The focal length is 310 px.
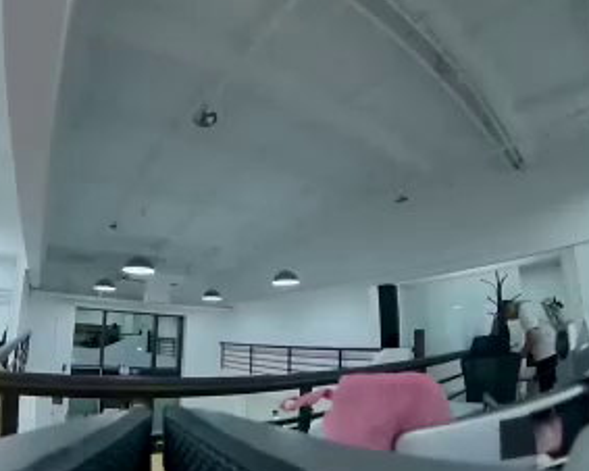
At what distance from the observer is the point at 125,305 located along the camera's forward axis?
224.13 inches

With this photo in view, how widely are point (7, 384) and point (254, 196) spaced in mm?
4413

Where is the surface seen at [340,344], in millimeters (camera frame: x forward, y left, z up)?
(6535, -1001, -2167)

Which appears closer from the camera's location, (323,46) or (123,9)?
(123,9)

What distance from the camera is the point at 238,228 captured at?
5.831m

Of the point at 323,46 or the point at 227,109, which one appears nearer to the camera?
the point at 323,46

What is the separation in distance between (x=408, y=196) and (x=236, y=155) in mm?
2923

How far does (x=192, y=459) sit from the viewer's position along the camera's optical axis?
8.2 cm

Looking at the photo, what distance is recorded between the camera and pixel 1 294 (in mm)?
3427

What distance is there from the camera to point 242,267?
7.066 meters

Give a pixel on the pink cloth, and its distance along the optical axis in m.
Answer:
(392,405), 0.180 m

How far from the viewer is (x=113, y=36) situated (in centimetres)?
205.6

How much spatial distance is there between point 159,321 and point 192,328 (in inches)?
30.05

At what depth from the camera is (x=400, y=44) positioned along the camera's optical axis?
2.499 m

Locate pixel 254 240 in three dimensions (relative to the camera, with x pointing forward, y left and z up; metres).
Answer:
(6.354, 0.767, -0.102)

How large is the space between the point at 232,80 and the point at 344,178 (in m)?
2.359

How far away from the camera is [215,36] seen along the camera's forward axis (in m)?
2.359

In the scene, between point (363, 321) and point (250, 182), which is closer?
point (250, 182)
